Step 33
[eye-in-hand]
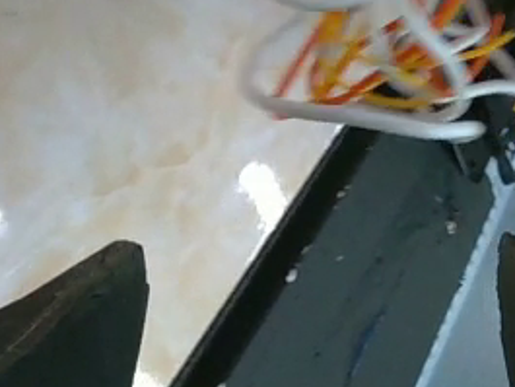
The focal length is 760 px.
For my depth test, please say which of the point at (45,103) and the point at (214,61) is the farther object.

I'd go with the point at (214,61).

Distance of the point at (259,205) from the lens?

About 11.4 in from the camera.

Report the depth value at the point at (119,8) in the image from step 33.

It's about 9.2 in away.

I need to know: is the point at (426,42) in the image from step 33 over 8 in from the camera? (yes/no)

No.

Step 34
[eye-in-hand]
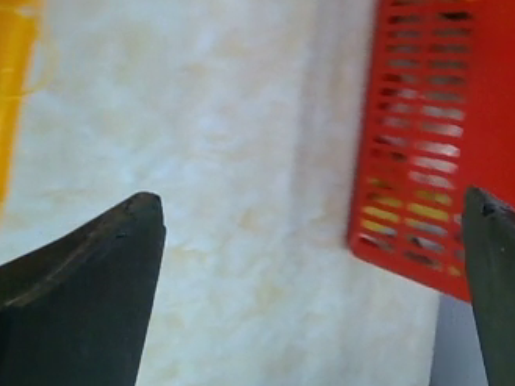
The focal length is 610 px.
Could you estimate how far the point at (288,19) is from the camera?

19.7 in, roughly.

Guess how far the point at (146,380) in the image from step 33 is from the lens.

9.9 in from the camera.

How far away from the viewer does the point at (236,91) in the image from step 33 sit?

The depth is 10.9 in.

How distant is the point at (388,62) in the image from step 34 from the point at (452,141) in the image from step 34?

Just about 4.2 in.

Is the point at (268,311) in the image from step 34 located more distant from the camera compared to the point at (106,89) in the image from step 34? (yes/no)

Yes.

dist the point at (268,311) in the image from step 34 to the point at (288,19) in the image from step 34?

Roughly 9.9 in.

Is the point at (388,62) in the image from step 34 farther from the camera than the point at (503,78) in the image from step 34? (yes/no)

Yes.

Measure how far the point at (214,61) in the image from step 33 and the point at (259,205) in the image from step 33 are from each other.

2.3 in

